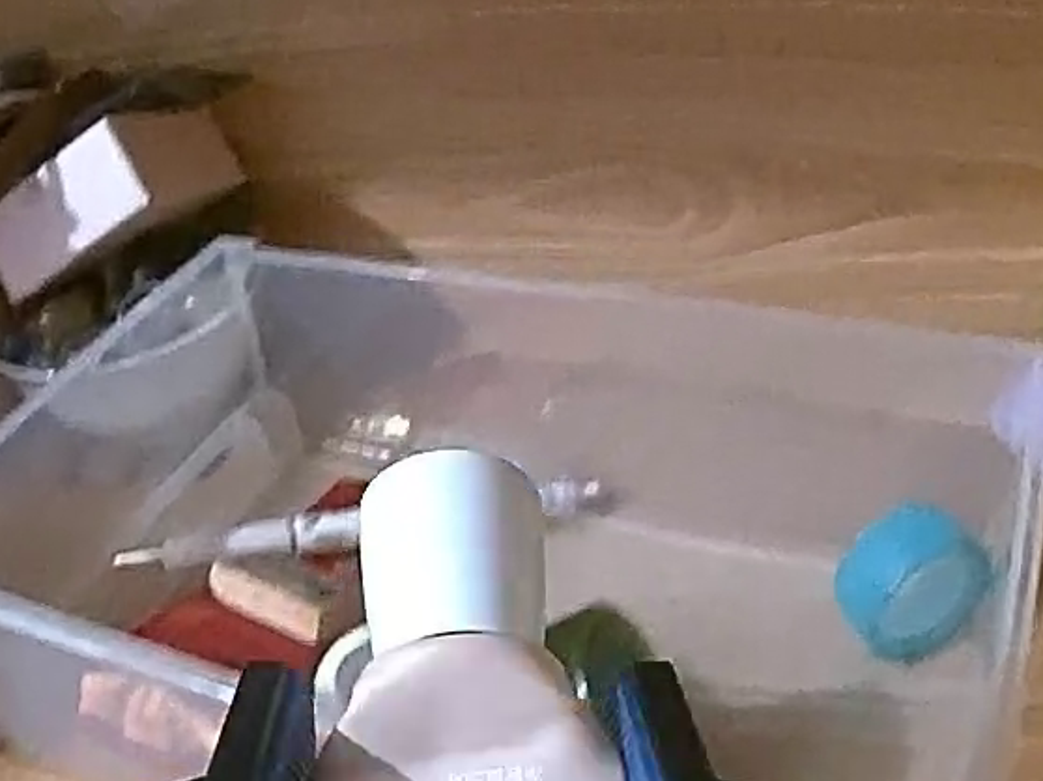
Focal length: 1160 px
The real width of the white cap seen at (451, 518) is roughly 2.0 cm.
